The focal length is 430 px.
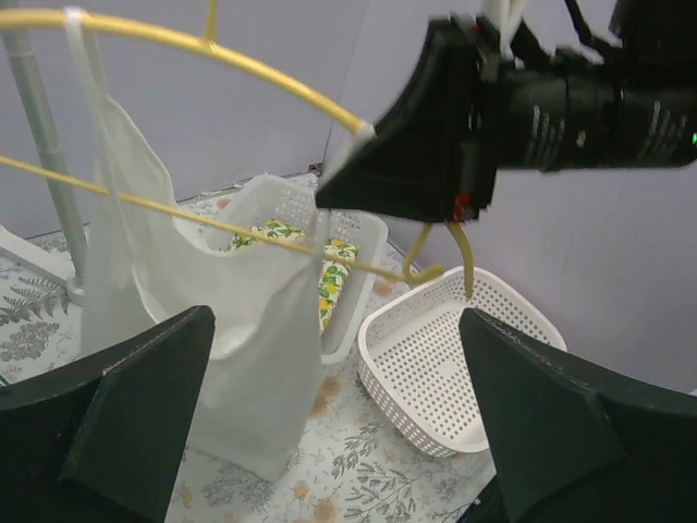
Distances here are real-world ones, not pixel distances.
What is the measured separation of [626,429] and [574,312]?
2.485 ft

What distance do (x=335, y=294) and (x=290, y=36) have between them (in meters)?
0.487

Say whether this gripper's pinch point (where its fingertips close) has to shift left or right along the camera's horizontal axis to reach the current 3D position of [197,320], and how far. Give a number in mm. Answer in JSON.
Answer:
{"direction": "left", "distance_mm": 44}

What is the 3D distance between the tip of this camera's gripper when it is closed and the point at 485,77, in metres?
0.134

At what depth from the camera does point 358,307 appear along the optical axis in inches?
24.63

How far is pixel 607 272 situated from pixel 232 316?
607 millimetres

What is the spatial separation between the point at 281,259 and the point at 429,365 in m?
0.477

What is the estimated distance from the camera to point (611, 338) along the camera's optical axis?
696mm

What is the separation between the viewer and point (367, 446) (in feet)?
1.938

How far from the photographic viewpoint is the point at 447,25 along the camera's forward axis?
0.692 feet

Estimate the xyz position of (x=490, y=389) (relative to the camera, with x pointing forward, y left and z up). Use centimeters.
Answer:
(11.9, -4.2, -3.5)

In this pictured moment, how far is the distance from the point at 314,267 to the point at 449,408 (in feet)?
1.520

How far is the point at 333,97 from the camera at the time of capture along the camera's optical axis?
3.147 feet

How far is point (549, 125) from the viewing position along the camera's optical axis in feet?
0.692

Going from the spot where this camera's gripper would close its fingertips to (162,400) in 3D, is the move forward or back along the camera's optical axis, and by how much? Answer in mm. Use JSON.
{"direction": "back", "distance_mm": 41}

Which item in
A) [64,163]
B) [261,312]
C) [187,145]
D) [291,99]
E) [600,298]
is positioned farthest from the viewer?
[291,99]

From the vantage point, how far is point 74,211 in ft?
1.738

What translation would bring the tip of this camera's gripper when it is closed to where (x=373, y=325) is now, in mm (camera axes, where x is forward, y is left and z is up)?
(501, -52, -73)

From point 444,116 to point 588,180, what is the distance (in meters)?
0.547

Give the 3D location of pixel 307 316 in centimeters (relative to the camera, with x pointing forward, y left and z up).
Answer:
(33.9, 2.6, -4.0)

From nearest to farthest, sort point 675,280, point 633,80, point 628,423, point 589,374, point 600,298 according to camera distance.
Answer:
1. point 628,423
2. point 589,374
3. point 633,80
4. point 675,280
5. point 600,298

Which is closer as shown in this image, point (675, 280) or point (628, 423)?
point (628, 423)

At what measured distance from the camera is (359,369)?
64.4cm

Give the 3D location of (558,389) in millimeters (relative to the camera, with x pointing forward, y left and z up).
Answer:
(82, -42, -24)

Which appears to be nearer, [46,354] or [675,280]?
[46,354]

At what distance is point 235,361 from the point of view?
14.03 inches

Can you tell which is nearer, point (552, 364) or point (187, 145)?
point (552, 364)
